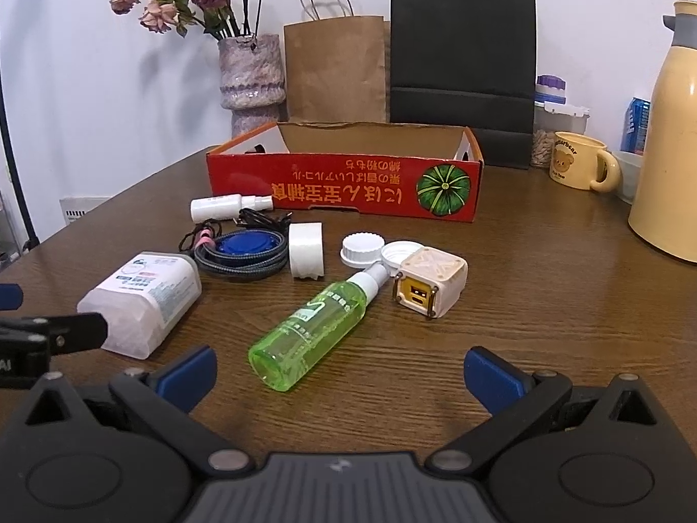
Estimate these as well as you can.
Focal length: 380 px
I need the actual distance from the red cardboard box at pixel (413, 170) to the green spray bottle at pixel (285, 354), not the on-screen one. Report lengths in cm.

26.3

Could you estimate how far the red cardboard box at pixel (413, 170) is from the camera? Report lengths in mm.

395

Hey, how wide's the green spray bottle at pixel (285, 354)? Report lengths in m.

0.031

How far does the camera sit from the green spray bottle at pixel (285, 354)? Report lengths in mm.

204

